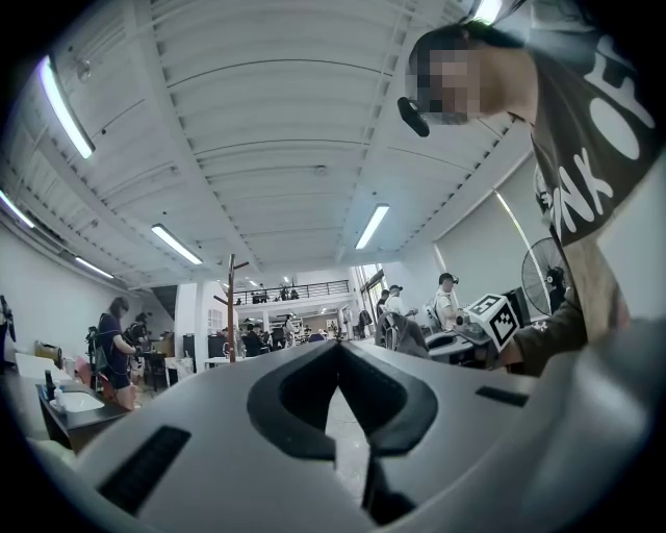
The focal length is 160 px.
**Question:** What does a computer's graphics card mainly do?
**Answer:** It mainly does the processing needed to produce the images shown on the screen.

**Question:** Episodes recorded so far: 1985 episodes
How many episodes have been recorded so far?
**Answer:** So far, 1985 episodes have been recorded.

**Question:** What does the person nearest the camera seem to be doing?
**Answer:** They seem to be operating or handling a gripper device that has a patterned marker cube near it.

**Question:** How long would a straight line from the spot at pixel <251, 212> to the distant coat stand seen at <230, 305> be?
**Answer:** roughly 178cm

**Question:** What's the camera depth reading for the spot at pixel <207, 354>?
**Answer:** roughly 279cm

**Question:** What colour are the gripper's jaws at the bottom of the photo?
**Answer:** Black

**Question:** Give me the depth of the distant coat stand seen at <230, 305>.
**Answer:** roughly 77cm

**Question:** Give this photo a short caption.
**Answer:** Gripper view of a busy workshop

